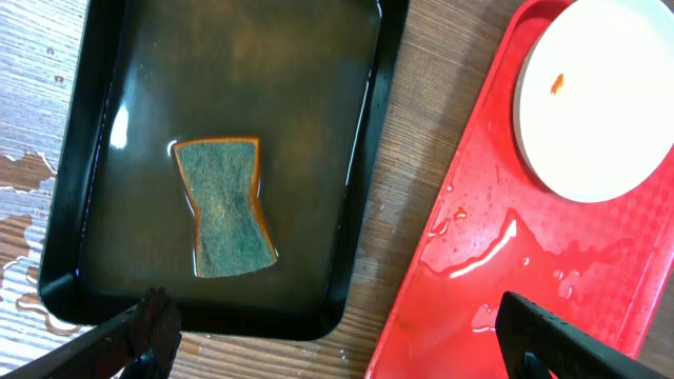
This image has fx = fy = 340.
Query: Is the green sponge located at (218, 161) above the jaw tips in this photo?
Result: Yes.
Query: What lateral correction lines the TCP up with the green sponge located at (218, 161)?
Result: About 7.7 cm left.
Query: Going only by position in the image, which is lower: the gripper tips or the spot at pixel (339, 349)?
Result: In the image, the spot at pixel (339, 349) appears lower than the gripper tips.
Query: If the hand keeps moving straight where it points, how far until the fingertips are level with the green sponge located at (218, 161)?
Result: Roughly 13.7 cm.
